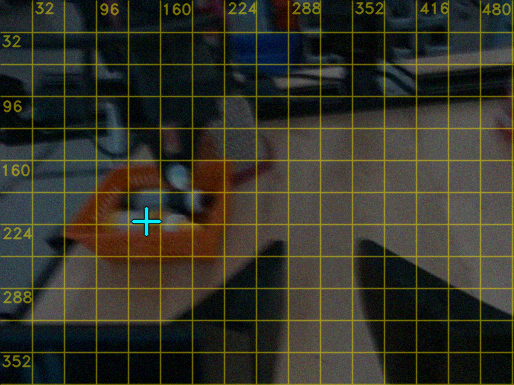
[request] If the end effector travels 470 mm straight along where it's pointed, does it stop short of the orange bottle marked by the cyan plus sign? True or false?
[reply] false
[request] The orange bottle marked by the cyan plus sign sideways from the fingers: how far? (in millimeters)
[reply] 153 mm to the left
